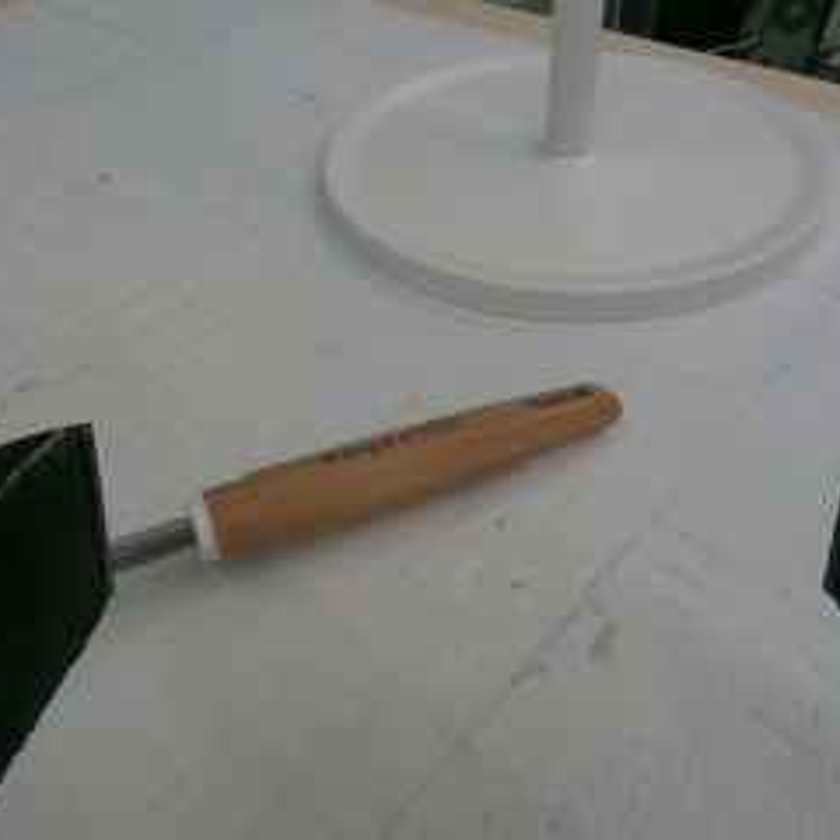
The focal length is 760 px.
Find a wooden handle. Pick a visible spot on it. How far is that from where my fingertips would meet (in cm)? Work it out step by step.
Where the fingertips would meet: pixel (444, 463), depth ~ 11.2 cm
Wooden handle: pixel (376, 474), depth ~ 19.1 cm
Ahead = object depth - fingertip depth = 19.1 - 11.2 = 7.9 cm
Right of the fingertips ~ -1.1 cm
Down from the fingertips ~ 0.7 cm
Straight-line distance = sqrt(ahead**2 + right**2 + down**2) = sqrt(7.9**2 + (-1.1)**2 + 0.7**2) = 8.0 cm
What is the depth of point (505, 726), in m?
0.16
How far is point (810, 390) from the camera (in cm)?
22.9
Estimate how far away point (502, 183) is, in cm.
30.3
